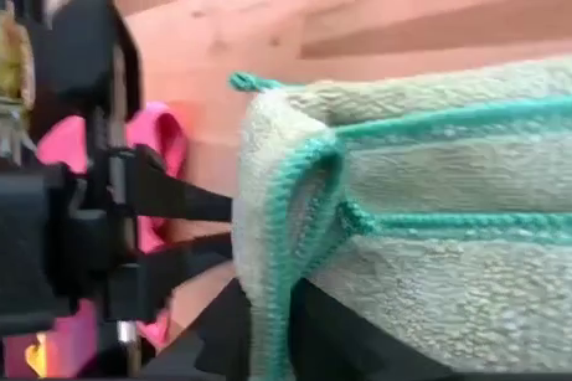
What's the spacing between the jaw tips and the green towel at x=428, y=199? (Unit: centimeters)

5.2 centimeters

